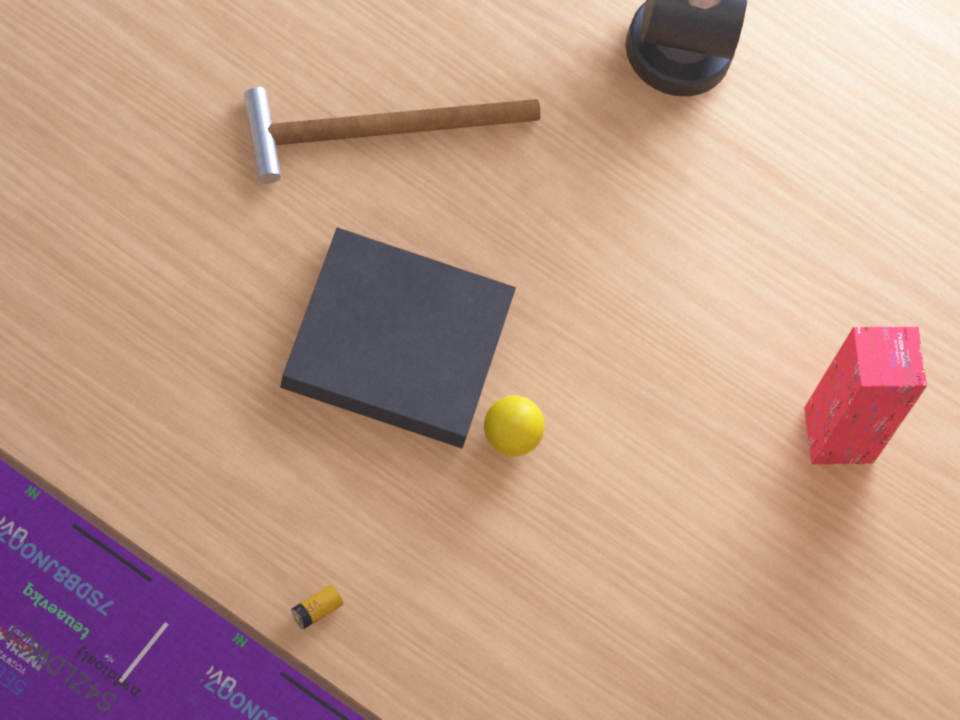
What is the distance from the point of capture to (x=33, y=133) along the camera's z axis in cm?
335.0

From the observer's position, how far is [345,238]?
331.3 cm

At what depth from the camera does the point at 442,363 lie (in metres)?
3.267

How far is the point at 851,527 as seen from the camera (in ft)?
10.803

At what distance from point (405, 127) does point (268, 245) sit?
0.215m

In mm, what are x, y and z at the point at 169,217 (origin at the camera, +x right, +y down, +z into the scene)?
(-348, -160, 3331)

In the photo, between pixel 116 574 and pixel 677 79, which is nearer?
pixel 677 79

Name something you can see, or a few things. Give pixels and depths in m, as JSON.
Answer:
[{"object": "box", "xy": [865, 395], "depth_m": 3.143}, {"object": "ball", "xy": [514, 426], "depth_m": 3.215}]

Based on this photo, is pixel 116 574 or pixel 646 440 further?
pixel 116 574

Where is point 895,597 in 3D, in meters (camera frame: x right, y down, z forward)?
(0.457, 0.261, 3.266)

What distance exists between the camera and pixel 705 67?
3.469 m

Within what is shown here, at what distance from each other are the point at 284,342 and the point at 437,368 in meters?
0.174

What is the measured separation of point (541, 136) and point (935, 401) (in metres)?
0.545

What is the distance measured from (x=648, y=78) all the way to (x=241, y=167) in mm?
492

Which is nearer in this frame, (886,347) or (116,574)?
(886,347)

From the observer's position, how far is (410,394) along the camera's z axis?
324.6 cm

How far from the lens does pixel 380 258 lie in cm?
330.9

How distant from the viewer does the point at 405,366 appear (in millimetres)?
3259
